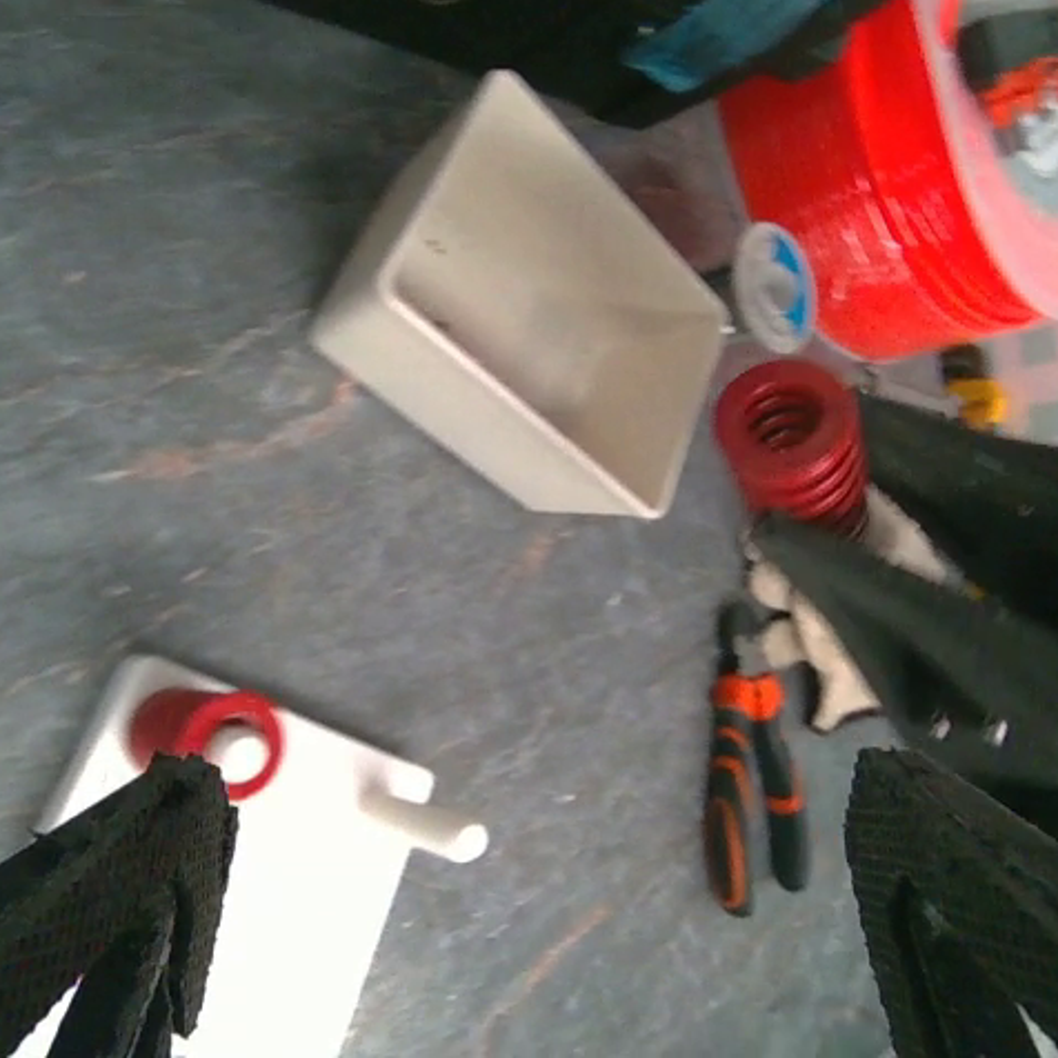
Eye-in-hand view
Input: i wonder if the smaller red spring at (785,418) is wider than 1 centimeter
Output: yes
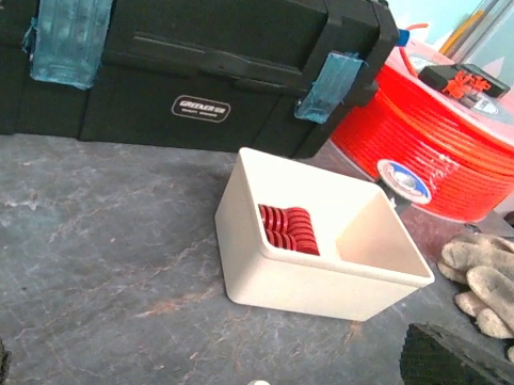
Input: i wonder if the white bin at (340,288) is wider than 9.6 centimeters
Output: yes
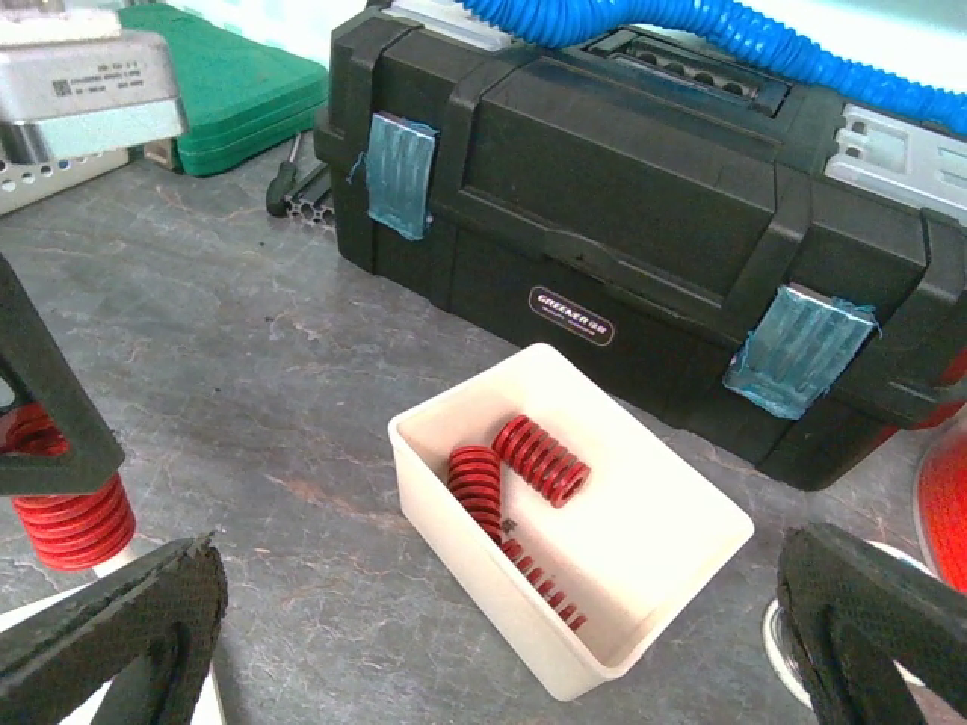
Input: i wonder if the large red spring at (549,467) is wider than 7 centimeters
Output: no
